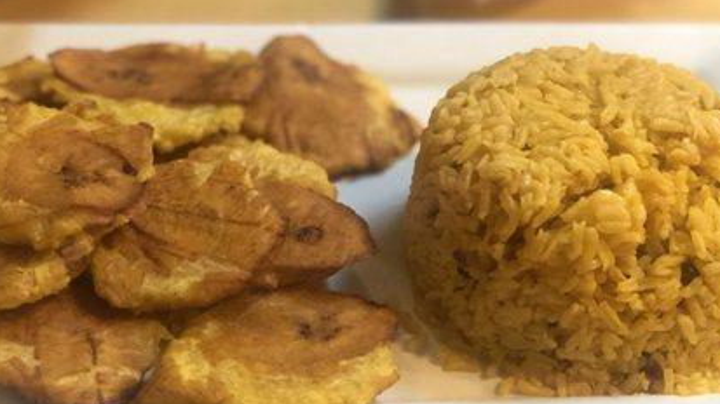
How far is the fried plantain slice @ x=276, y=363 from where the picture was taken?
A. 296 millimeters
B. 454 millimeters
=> B
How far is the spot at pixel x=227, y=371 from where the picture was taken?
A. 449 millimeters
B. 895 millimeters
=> A
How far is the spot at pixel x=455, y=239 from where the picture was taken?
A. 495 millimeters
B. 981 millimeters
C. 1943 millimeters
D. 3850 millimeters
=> A
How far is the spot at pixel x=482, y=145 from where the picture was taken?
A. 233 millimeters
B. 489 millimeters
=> B
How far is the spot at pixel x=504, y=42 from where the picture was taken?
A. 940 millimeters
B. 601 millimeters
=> B
